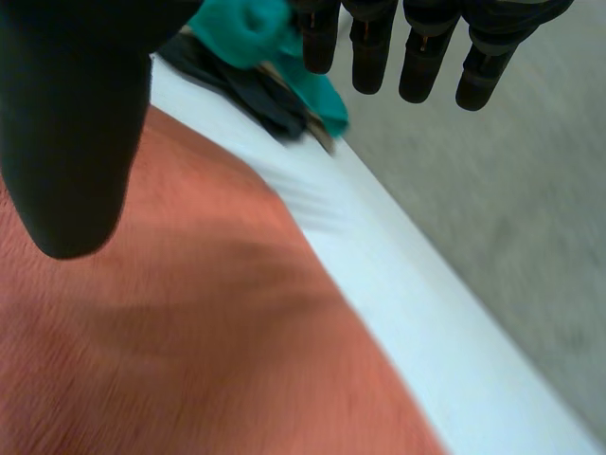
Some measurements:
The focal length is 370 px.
How distant is the spot at pixel (x=172, y=54) from the spot at pixel (x=388, y=249)?
Options: 24.7 cm | 36.0 cm
Answer: 36.0 cm
What distance separates the spot at pixel (x=459, y=357) from the camera?
Options: 78.9 cm | 39.6 cm
Answer: 39.6 cm
Check: the spot at pixel (x=582, y=254) nearer than 100 cm to camera?
Options: Yes | No
Answer: Yes
Which one is deeper in the image, the spot at pixel (x=492, y=99) or the spot at pixel (x=388, y=249)?
Options: the spot at pixel (x=388, y=249) | the spot at pixel (x=492, y=99)
Answer: the spot at pixel (x=492, y=99)
